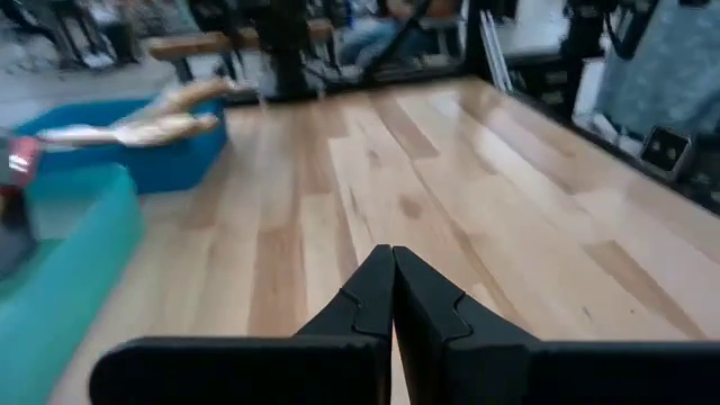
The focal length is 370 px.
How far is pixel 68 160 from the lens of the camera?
40.3cm

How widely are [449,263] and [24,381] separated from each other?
274 mm

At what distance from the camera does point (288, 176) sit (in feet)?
1.285

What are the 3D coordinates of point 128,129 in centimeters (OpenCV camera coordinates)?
(-25.5, -8.2, 39.5)

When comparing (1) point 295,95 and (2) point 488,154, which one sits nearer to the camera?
(2) point 488,154

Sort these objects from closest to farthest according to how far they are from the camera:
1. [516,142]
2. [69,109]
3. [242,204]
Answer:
[242,204], [516,142], [69,109]

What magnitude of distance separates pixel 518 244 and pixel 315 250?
0.159 m

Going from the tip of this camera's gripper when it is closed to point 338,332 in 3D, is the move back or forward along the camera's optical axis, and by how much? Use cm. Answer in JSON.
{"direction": "back", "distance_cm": 5.0}

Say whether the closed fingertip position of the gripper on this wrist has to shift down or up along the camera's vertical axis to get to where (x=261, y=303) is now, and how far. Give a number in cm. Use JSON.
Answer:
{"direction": "down", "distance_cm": 5.0}

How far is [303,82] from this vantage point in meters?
0.645

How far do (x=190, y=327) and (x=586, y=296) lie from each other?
0.263 m

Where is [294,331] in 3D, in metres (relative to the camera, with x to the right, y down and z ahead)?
(-0.044, 0.081, 0.234)

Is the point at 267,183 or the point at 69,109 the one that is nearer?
the point at 267,183

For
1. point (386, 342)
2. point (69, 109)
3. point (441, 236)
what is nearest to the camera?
point (386, 342)

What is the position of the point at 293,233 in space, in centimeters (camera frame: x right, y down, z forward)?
(-6.0, 2.4, 31.4)

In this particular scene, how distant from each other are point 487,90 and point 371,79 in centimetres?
19.5

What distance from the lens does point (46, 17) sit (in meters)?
3.122

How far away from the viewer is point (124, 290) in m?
0.274

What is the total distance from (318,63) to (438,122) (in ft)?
1.064

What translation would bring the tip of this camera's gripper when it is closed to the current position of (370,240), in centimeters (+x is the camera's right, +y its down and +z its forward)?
(-0.4, 1.0, 18.9)

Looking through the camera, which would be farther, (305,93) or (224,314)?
(305,93)

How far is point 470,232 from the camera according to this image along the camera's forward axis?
29.7 centimetres

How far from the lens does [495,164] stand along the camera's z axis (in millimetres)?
374

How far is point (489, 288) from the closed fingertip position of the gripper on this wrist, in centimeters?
16.5

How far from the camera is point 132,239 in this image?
322mm

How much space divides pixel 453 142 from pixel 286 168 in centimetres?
19.4

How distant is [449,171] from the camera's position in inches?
14.64
